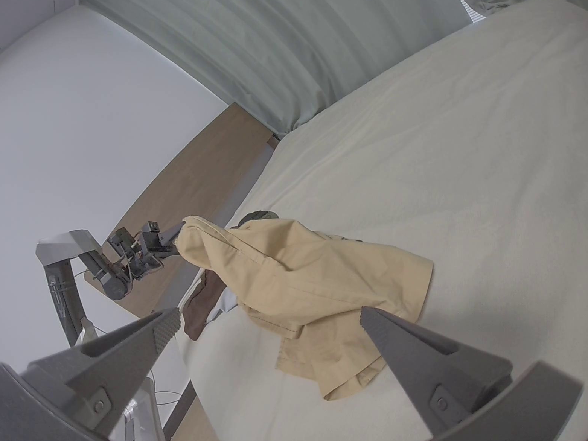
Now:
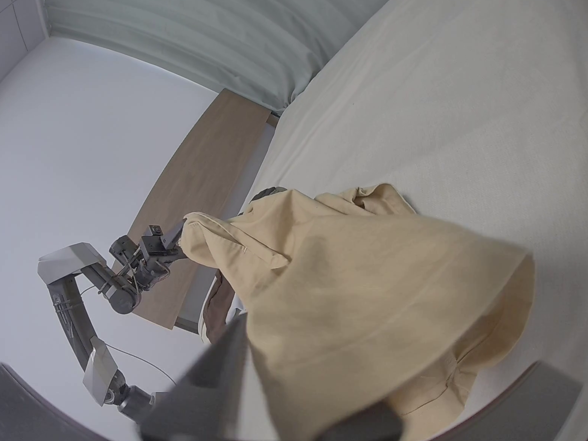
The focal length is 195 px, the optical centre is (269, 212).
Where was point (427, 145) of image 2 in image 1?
[390, 217]
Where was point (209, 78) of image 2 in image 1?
[222, 89]
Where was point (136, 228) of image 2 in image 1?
[127, 221]
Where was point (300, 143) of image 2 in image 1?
[296, 177]
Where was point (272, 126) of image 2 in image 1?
[271, 147]
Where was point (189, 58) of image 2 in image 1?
[208, 66]
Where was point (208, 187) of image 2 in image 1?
[202, 194]
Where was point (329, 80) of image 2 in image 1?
[332, 124]
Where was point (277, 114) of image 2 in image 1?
[278, 138]
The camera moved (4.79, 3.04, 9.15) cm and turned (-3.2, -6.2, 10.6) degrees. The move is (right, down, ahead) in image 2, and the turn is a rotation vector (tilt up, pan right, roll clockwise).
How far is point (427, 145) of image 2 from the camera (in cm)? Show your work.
Same point in image 1: (390, 217)
Lens distortion: too large to triangulate
Estimated depth ≈ 18.4 cm
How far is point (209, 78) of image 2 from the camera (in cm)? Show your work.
Same point in image 1: (222, 89)
Lens distortion: too large to triangulate
Estimated depth ≈ 117.8 cm
